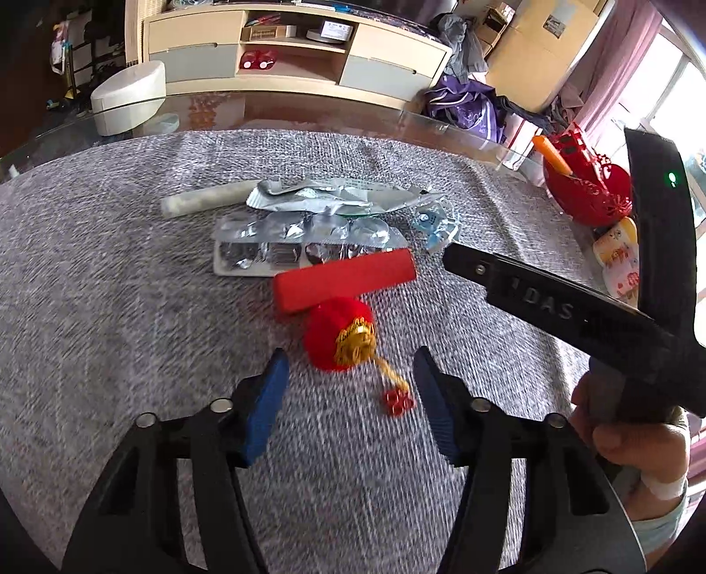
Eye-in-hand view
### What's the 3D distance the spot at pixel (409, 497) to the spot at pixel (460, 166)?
The distance from the spot at pixel (409, 497) to the spot at pixel (460, 166) is 31.8 cm.

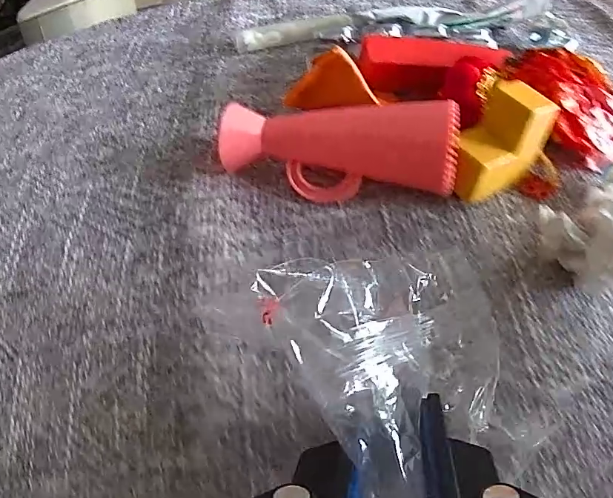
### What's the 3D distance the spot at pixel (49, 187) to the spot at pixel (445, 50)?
The distance from the spot at pixel (49, 187) to the spot at pixel (445, 50) is 20.3 cm.

